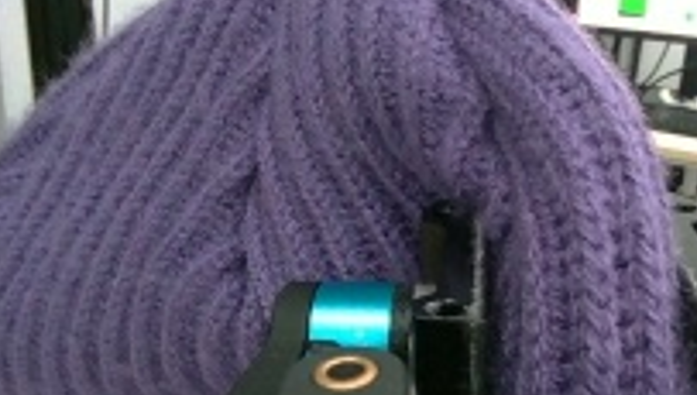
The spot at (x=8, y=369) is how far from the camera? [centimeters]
15.5 centimeters

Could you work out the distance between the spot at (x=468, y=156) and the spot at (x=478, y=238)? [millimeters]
12 millimeters

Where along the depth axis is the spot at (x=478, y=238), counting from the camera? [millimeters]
91 millimeters

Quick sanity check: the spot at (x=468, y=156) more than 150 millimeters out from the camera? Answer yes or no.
No

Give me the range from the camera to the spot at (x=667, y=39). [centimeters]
154.0 centimeters

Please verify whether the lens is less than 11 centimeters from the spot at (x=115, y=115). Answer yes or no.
No

